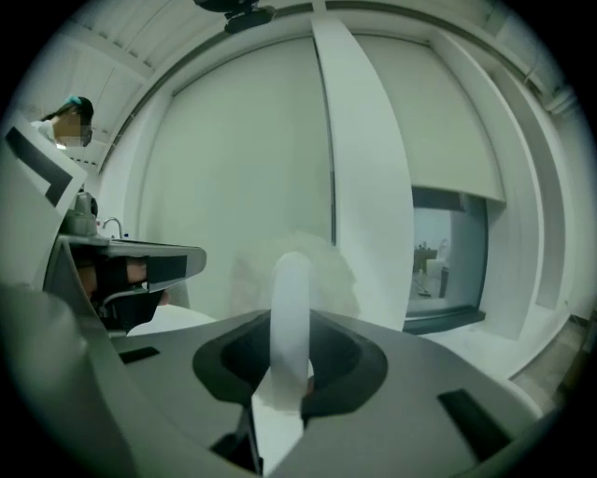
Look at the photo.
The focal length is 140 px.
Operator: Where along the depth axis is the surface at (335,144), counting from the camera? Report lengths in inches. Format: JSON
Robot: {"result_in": 20.7}
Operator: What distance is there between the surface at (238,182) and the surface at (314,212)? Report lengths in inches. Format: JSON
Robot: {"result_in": 18.4}
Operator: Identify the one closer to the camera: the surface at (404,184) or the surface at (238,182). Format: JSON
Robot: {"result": "surface at (404,184)"}
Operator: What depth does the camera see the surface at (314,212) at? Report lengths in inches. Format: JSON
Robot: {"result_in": 22.4}
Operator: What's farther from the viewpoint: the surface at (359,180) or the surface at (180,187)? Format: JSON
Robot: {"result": "surface at (180,187)"}
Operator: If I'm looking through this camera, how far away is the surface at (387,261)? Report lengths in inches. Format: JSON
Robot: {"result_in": 18.5}
